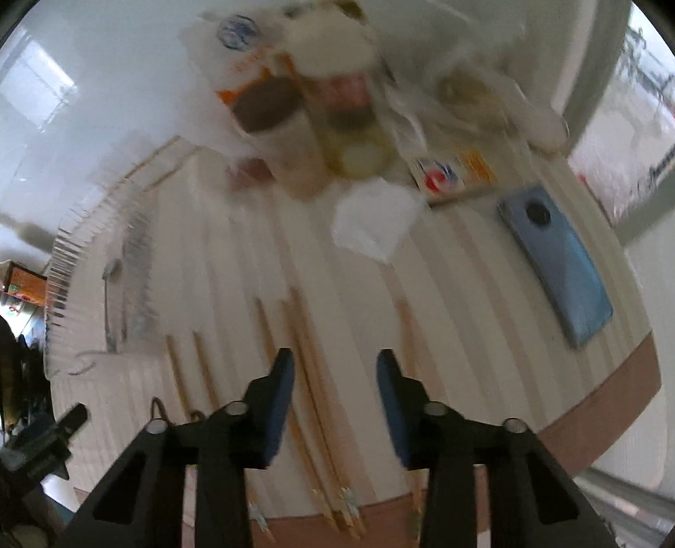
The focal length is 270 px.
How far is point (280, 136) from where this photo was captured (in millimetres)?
198

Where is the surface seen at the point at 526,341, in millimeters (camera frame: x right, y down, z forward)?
(164, 56, 191)

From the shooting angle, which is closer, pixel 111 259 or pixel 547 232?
pixel 547 232

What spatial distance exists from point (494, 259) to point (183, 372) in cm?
33.0

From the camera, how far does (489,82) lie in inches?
8.01

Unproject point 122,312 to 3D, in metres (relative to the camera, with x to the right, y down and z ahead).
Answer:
(-0.302, 0.049, 0.293)

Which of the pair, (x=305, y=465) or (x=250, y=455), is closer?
(x=250, y=455)

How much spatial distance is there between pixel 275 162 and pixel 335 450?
0.840 ft

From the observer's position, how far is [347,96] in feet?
0.649

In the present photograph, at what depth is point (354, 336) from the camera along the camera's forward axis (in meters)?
0.224

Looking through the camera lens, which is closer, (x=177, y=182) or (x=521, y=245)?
(x=521, y=245)

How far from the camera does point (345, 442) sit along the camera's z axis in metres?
0.193

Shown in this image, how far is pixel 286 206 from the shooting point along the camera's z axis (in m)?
0.283

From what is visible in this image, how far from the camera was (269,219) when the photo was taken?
282 millimetres

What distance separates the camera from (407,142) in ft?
0.836

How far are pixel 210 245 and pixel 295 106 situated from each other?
0.597 ft

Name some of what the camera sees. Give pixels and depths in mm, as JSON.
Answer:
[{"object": "blue phone", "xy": [560, 260], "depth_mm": 196}]
